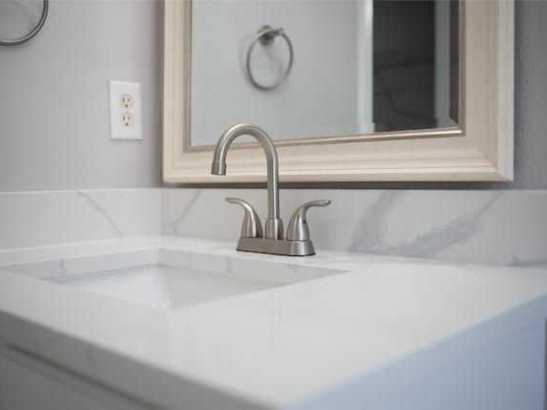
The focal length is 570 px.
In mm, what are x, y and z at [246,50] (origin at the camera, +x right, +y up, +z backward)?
(-56, 323, -1188)

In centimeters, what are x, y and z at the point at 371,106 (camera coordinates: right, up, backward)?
(17, 17, -100)

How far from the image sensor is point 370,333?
1.57 feet

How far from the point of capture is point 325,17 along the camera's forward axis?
3.46ft

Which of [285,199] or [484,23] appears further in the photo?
[285,199]

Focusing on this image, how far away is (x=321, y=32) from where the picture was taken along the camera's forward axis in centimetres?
106

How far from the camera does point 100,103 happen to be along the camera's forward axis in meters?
1.19

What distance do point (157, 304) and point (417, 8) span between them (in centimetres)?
87

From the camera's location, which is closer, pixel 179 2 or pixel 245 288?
pixel 245 288

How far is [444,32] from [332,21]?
0.74 feet

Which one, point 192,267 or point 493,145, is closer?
point 493,145

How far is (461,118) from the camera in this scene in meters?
0.83

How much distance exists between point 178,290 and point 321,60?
0.50 meters

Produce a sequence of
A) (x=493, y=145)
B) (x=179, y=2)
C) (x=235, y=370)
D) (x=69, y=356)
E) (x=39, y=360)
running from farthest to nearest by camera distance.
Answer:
(x=179, y=2)
(x=493, y=145)
(x=39, y=360)
(x=69, y=356)
(x=235, y=370)

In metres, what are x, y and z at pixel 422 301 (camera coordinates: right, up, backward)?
(0.16, -0.10, -0.60)

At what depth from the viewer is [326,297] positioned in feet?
2.02

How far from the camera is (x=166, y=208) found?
1.29m

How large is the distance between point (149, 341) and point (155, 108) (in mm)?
920

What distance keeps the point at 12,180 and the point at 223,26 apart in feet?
1.74

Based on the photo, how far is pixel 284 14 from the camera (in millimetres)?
1120

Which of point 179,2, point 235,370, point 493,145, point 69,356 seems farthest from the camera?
point 179,2

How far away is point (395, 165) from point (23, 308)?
1.89ft

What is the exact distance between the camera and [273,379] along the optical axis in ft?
1.23
